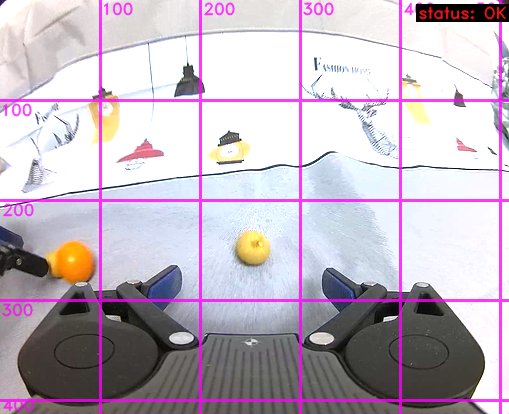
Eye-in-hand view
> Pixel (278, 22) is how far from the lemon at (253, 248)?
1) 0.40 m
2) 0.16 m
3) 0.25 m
1)
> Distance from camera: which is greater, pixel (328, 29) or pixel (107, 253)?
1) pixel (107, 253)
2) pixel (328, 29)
2)
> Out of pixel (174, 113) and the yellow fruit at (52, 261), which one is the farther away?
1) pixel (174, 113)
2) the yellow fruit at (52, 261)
1)
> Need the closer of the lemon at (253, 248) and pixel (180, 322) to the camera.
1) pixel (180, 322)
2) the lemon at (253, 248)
1)
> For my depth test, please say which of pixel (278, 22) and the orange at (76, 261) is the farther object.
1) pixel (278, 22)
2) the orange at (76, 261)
1)
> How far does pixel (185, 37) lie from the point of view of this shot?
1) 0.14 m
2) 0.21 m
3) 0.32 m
3)
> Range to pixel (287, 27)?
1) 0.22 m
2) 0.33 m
2)
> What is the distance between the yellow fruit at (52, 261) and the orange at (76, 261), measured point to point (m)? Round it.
0.04 m
